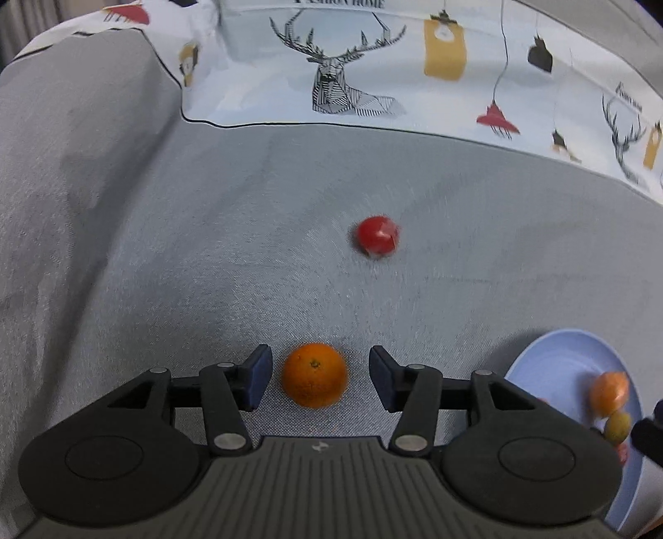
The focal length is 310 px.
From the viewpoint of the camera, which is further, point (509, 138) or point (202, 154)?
point (509, 138)

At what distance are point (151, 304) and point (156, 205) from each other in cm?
10.3

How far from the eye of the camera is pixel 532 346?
0.172 meters

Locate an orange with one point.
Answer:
(314, 374)

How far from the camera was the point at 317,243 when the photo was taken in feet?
0.783

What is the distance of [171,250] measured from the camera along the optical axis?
226 mm

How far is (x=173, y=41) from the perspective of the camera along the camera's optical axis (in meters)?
0.245

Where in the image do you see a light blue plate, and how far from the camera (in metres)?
(555, 361), 0.186 metres

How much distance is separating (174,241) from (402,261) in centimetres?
18.5

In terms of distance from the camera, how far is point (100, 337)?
18.2 cm

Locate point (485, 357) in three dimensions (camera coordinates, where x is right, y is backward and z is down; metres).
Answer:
(0.119, -0.199, 0.058)

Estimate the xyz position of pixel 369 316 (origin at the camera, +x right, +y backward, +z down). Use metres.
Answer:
(0.032, -0.212, 0.027)

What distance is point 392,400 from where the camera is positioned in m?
0.098

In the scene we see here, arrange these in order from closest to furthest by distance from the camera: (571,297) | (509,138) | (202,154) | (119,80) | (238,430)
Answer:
1. (238,430)
2. (119,80)
3. (571,297)
4. (202,154)
5. (509,138)

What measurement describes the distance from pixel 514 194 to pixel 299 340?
0.926 feet

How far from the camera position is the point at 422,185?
284 mm

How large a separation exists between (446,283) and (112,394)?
0.746 ft

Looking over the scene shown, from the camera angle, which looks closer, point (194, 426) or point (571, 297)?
point (194, 426)

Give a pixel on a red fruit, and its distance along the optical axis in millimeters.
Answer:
[378, 235], 225 millimeters

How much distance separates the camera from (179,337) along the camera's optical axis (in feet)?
0.619
